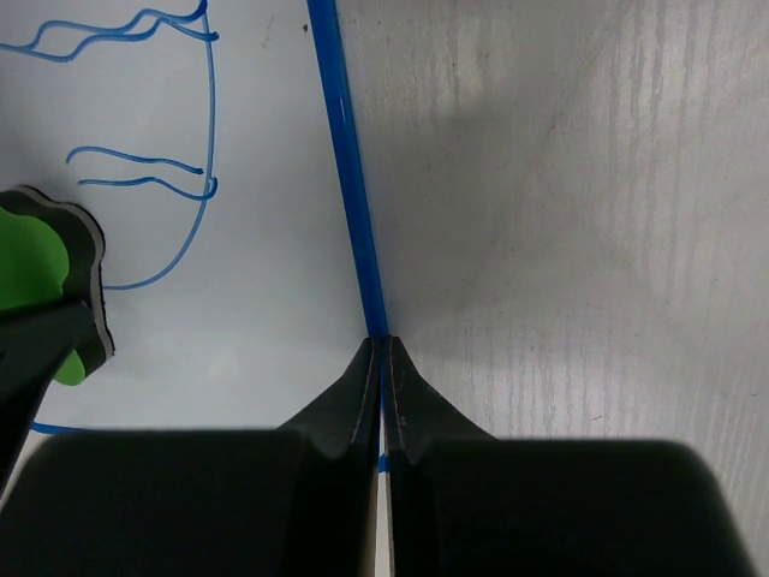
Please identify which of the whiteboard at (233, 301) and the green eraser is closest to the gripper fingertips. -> whiteboard
